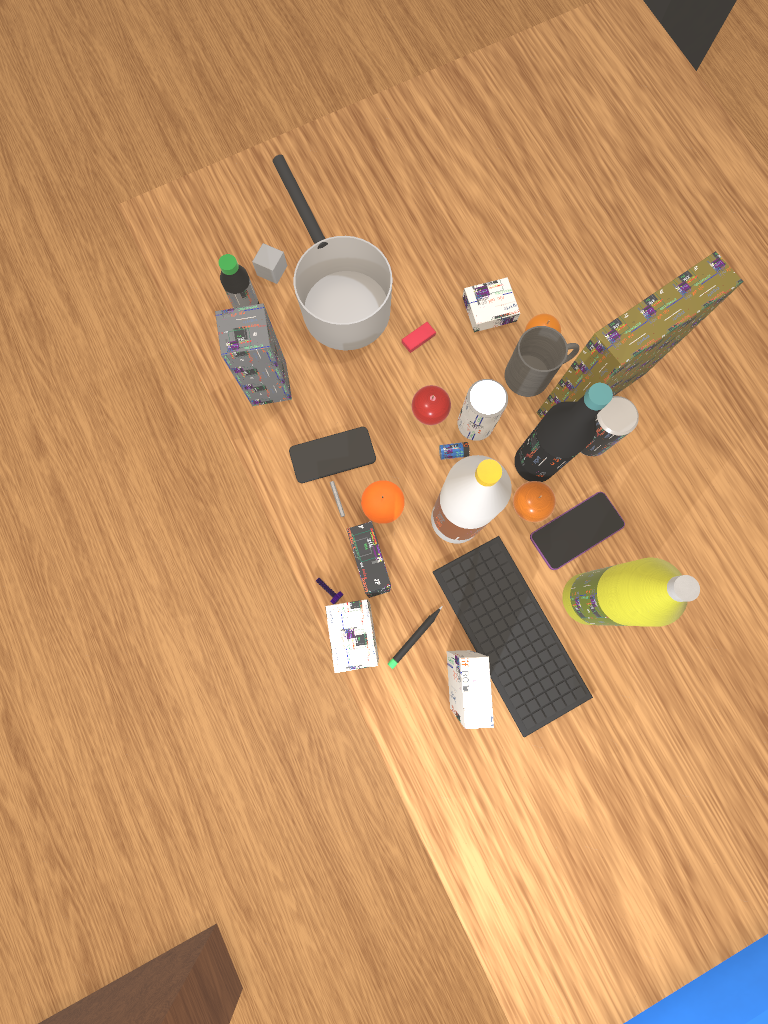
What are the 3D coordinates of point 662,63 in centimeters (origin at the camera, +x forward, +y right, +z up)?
(114.9, 58.0, 93.4)

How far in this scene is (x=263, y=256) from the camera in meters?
1.014

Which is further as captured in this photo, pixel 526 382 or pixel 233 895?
pixel 233 895

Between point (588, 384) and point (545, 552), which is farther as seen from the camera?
point (545, 552)

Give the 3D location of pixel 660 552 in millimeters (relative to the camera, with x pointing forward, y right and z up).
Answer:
(951, 477, -70)

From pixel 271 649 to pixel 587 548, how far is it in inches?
43.12

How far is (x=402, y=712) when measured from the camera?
0.901 metres

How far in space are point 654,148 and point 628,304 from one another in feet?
1.164

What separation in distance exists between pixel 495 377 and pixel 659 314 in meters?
0.328

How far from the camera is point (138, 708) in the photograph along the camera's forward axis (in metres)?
1.674

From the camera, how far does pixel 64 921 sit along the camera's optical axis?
1.563 meters

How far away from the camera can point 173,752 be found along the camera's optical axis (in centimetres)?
164.9

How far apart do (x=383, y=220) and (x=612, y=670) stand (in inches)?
36.58

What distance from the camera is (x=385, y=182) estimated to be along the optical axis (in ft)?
3.588

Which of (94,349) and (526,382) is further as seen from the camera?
(94,349)

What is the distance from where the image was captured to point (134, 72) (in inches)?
83.62

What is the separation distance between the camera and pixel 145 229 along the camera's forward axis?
3.521 feet

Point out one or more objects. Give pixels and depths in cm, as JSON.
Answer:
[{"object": "block", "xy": [269, 263], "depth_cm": 101.1}, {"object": "bottle", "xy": [470, 498], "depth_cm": 70.0}]
